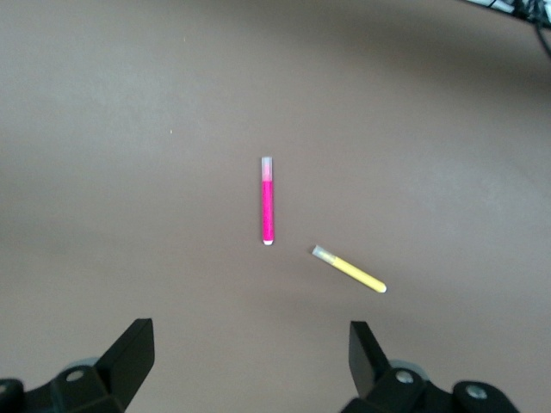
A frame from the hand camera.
The distance separating the glossy pink pen at (267, 161) from the fingertips is 0.360 metres.
The distance from the fingertips to the yellow pen at (320, 253) is 0.365 metres.
